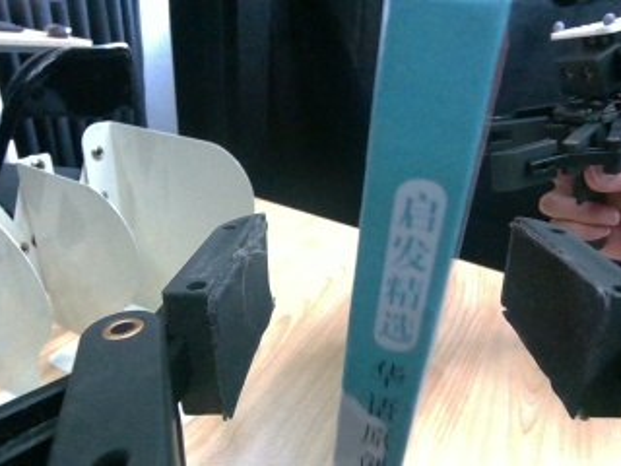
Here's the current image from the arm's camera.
> Camera-to-spot at (x=309, y=125) range? Answer in m.
1.454 m.
> Camera-to-spot at (x=567, y=84) range? Answer in m.
0.286 m.
> Camera-to-spot at (x=30, y=92) range? Answer in m.
0.778 m.
> Camera-to-spot at (x=326, y=280) range? Answer in m.
0.472 m.
> Camera-to-spot at (x=228, y=352) range? Answer in m.
0.078 m.
> Camera-to-spot at (x=552, y=358) range? Answer in m.
0.080 m.
